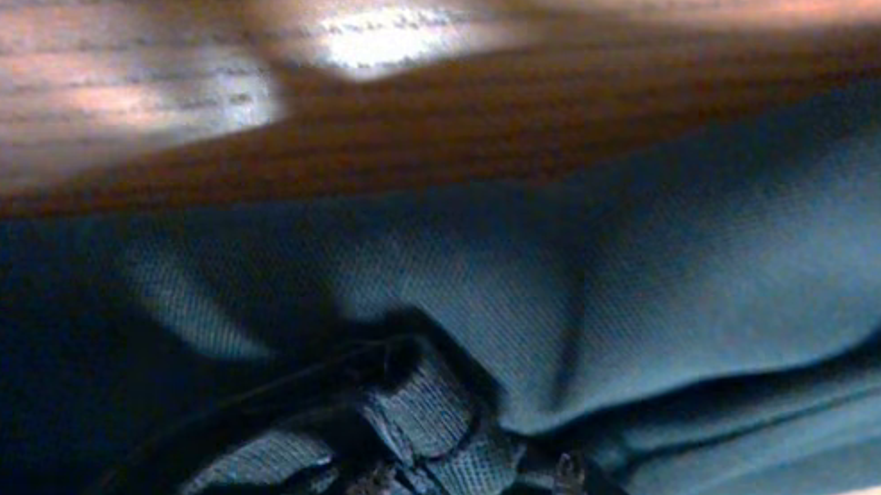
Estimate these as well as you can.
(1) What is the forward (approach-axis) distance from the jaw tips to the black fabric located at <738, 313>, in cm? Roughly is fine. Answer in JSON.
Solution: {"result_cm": 3}
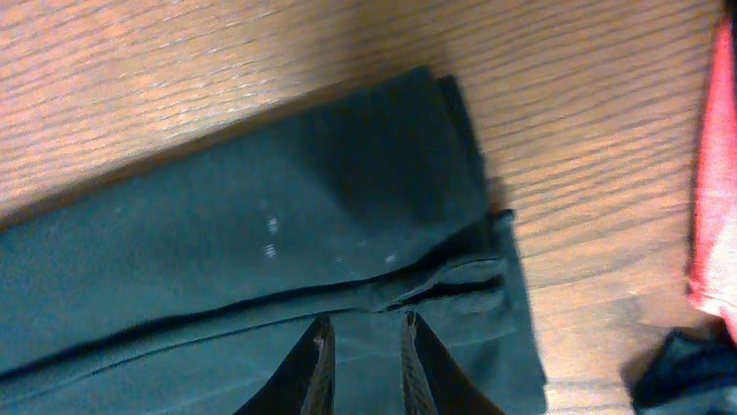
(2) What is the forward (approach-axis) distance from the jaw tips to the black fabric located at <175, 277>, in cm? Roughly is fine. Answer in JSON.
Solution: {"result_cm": 6}
